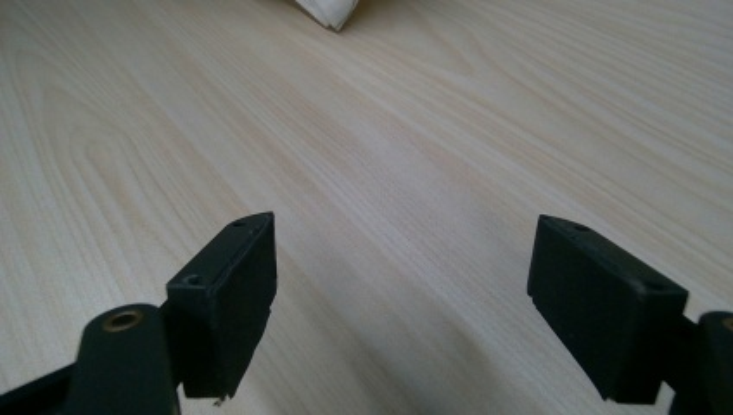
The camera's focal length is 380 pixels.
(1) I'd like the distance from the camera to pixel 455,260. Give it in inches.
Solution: around 5.7 inches
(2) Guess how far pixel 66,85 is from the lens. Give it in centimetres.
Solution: around 19.8 centimetres
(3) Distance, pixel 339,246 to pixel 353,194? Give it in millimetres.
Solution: around 24 millimetres
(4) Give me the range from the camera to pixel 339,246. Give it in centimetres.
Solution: around 14.8 centimetres
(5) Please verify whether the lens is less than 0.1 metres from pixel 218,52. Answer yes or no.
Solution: no
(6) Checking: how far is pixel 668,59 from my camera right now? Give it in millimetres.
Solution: around 200 millimetres
